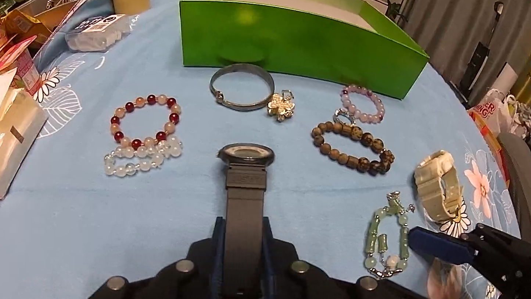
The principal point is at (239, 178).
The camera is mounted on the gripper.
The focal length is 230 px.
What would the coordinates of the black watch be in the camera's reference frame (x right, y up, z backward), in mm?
(2, -13, -119)
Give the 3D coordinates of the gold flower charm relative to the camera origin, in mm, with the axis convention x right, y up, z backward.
(32, 46, -174)
